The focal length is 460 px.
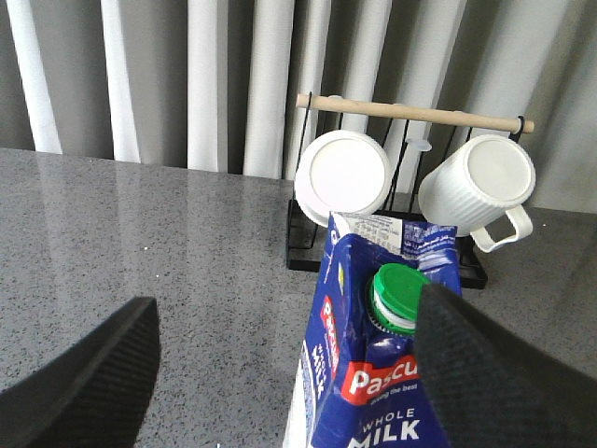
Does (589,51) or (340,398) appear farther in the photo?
(589,51)

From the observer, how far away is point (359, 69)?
58.7cm

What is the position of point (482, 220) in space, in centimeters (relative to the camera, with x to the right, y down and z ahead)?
(17.9, 1.5, 44.9)

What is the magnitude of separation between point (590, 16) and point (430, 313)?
651 millimetres

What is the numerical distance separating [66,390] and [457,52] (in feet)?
2.052

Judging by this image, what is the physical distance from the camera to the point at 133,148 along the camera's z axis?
0.659 meters

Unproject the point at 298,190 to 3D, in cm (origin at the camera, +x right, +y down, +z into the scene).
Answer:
(-0.1, -1.4, 43.7)

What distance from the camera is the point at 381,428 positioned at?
8.23 inches

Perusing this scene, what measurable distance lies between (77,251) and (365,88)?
1.289 feet

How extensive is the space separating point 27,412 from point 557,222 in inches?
28.35

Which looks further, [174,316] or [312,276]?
[312,276]

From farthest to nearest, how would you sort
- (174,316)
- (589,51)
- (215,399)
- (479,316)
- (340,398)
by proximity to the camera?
(589,51) > (174,316) > (215,399) > (340,398) > (479,316)

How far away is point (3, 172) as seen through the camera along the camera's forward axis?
0.610 m

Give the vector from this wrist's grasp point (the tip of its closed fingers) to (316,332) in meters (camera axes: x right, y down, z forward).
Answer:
(0.010, 0.035, 0.130)

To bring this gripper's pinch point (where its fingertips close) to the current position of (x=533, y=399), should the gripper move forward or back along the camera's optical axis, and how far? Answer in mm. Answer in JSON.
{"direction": "back", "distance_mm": 49}

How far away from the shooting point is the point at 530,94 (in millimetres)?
594

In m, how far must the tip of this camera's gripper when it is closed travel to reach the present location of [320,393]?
0.116

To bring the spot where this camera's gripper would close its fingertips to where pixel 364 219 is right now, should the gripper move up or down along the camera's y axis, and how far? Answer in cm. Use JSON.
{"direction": "up", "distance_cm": 2.6}

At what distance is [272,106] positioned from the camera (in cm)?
61.4

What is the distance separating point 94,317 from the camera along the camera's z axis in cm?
41.7

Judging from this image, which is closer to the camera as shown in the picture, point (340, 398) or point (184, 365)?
point (340, 398)

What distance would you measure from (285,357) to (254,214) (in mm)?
231

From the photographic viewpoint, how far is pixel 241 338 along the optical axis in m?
0.414

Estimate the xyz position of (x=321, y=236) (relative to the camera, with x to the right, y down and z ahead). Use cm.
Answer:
(2.7, 3.8, 55.4)

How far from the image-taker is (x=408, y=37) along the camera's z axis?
583mm

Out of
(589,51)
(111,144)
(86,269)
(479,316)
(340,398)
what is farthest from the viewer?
(111,144)

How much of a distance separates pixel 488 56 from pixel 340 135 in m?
0.306
